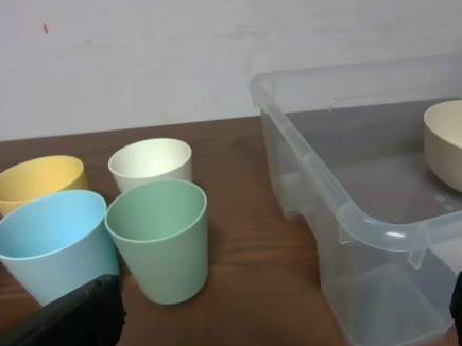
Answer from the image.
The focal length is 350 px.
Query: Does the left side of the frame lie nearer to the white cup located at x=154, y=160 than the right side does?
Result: Yes
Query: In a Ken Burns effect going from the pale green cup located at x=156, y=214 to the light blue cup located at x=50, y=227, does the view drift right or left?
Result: Left
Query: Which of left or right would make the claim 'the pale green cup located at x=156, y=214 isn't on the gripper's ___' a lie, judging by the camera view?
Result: Left
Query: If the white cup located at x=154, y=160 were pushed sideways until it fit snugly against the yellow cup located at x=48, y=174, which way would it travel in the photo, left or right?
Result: Left
